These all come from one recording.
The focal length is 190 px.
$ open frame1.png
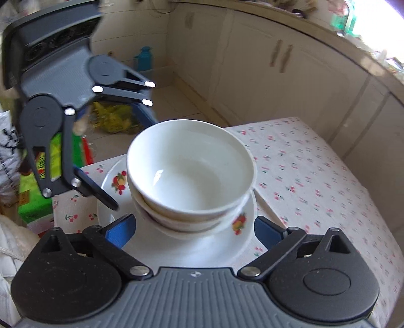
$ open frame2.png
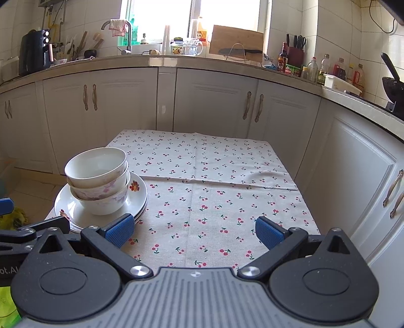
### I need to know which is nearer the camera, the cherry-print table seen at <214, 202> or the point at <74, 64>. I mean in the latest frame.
The cherry-print table seen at <214, 202> is closer.

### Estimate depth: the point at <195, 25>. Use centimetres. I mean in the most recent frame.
Somewhere near 96.9 cm.

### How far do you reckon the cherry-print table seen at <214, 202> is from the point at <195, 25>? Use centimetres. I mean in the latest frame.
Just about 118.9 cm.

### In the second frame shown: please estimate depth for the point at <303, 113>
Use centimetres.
Its depth is about 83.8 cm.

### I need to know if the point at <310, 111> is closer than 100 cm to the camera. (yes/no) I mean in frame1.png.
yes

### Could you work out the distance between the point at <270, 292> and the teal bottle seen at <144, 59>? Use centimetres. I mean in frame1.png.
roughly 163.8 cm

